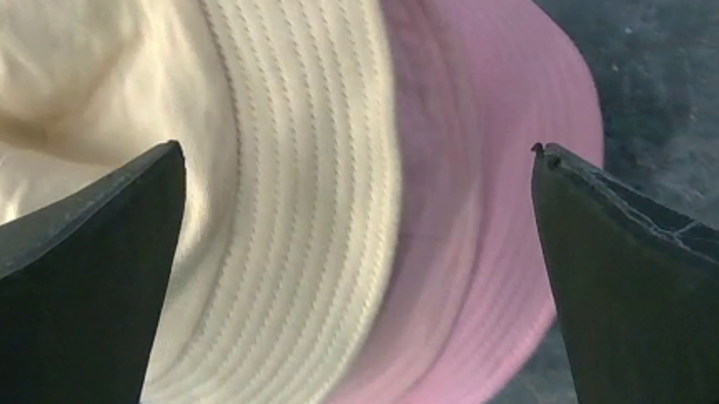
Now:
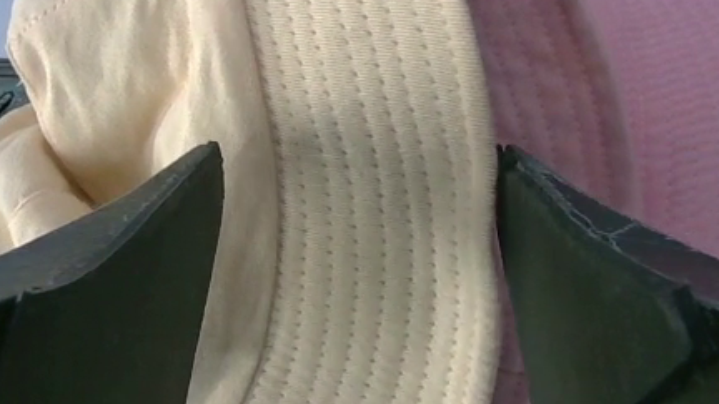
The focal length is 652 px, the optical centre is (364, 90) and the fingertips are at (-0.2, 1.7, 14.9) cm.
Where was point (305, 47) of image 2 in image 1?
[247, 7]
